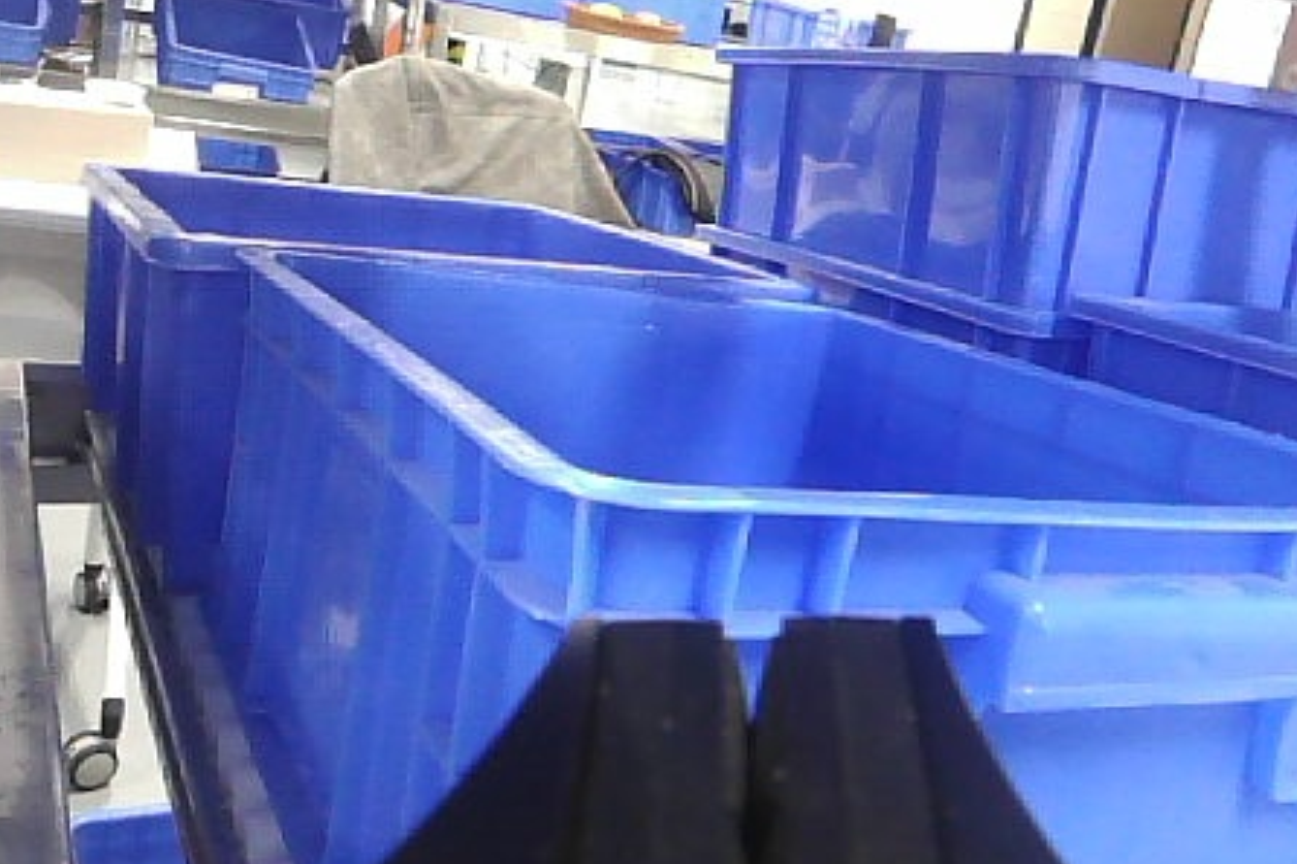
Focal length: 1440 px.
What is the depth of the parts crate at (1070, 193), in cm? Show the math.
Actual size ≈ 15.7 cm
Endpoints: (1066, 319), (1075, 60)
Size in the image = √((1075 - 1066)² + (319 - 60)²) = 259 px
Depth = focal length × actual size / size in the image = 1440 × 15.7 / 259 = 87.3 cm
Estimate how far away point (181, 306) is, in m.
0.627
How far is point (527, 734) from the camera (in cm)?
9.8
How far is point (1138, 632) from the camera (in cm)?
33.7
